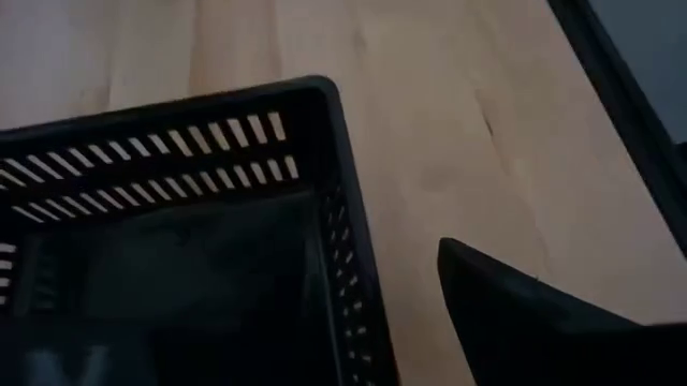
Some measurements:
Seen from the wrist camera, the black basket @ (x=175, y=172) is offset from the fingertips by 0.075 m to the left.
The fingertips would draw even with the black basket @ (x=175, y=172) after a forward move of 0.030 m.
